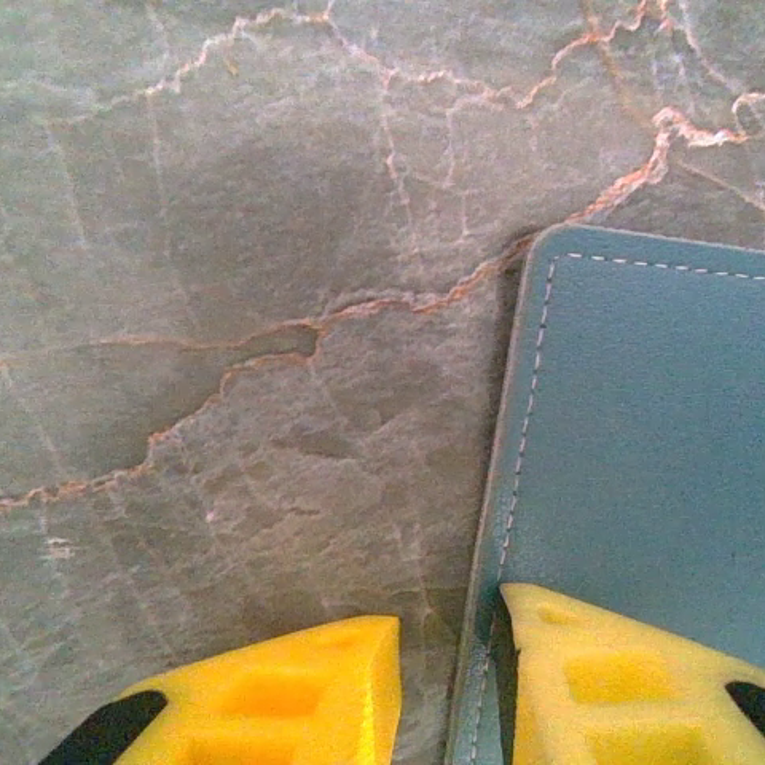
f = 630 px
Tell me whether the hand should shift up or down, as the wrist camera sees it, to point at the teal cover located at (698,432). up
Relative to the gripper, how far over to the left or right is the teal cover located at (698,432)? right 3.7 cm
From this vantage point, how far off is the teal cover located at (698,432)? 9.1 cm
